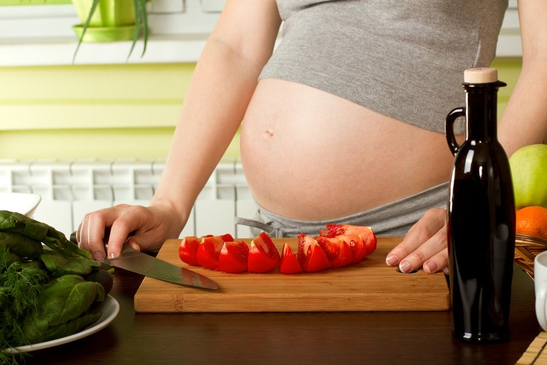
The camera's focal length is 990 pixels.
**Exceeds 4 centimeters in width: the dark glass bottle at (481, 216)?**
Yes

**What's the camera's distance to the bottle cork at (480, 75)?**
98.4 centimeters

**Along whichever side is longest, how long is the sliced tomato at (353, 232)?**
6.9 centimeters

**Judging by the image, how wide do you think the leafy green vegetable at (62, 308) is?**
5.8 centimeters

